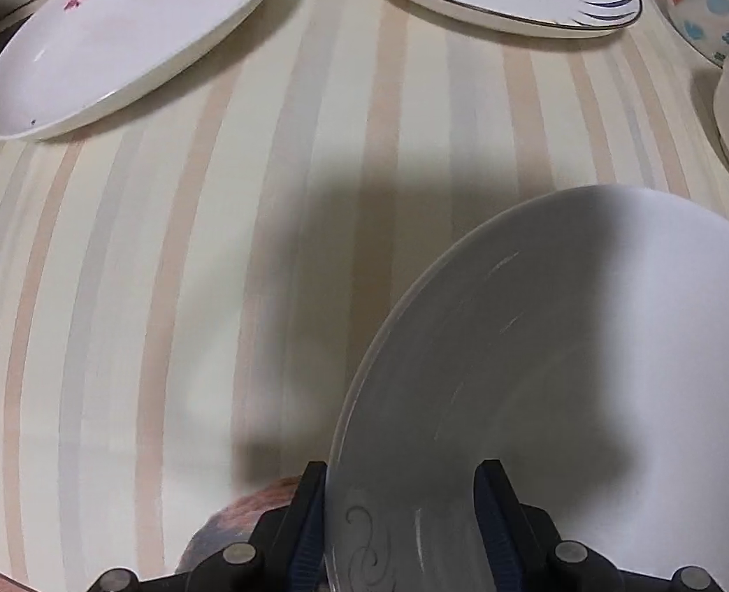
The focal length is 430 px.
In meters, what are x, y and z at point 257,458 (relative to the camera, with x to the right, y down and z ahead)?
(-0.044, 0.064, 0.161)

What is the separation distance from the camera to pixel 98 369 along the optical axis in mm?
177

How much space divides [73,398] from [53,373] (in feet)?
0.07

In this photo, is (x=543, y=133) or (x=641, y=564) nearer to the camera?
(x=641, y=564)

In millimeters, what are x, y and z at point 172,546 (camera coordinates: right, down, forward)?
(-88, 105, 151)

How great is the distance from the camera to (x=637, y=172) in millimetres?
200

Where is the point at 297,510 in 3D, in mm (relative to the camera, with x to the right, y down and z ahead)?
(-17, 49, 90)

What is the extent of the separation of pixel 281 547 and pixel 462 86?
23.2cm

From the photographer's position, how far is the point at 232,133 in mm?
212

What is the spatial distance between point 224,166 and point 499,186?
0.447ft

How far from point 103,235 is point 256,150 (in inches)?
3.65

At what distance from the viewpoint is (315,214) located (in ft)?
0.64

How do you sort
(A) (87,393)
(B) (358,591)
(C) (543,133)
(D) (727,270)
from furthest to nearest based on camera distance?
(C) (543,133) → (A) (87,393) → (D) (727,270) → (B) (358,591)

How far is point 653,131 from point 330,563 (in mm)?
280

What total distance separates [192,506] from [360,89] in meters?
0.22

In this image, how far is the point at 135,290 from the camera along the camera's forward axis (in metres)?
0.19

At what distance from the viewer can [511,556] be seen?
70mm

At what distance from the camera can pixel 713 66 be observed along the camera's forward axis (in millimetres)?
239

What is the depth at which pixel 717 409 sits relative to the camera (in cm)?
13.8

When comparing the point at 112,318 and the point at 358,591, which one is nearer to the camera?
the point at 358,591

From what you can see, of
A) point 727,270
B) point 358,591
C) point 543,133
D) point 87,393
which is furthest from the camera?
point 543,133

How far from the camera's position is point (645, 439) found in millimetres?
152

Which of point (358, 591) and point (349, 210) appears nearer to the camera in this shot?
point (358, 591)
